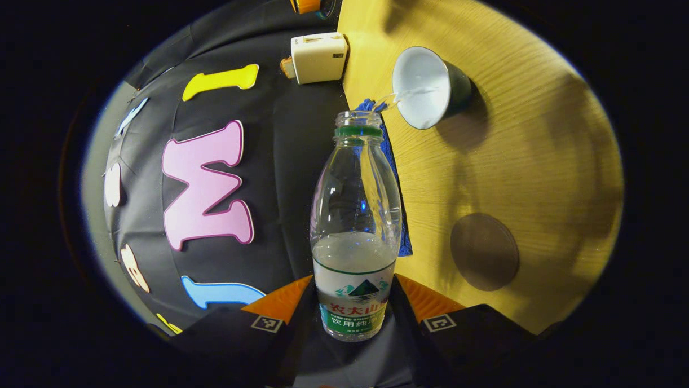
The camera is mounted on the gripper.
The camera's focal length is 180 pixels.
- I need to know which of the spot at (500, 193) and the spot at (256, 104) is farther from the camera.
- The spot at (256, 104)
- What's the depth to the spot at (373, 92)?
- 341 millimeters
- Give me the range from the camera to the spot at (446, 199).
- 191 millimeters
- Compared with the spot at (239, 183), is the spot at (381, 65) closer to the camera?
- Yes
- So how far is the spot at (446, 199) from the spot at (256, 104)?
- 566 millimeters
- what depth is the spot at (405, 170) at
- 279 millimeters
